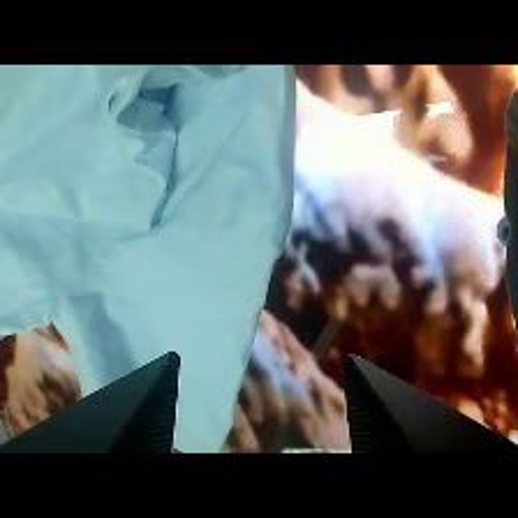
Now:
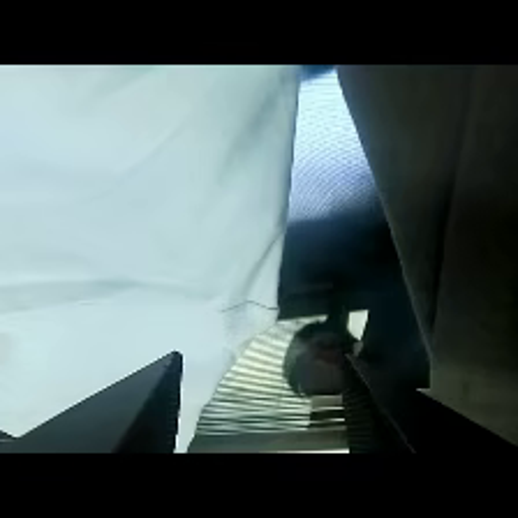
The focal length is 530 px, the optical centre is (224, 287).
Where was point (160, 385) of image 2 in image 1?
on the gripper
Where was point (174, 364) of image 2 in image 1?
on the gripper
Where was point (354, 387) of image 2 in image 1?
on the gripper
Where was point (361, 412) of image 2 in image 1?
on the gripper
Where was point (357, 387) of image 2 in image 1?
on the gripper
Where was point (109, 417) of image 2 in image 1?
on the gripper
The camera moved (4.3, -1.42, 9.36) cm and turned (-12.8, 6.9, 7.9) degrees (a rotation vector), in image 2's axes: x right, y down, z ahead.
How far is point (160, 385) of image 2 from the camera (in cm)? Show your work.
In image 1: it moves with the camera, so can't triangulate
Depth ≈ 14.1 cm
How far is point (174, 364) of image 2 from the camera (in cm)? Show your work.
In image 1: it moves with the camera, so can't triangulate
Depth ≈ 15.8 cm
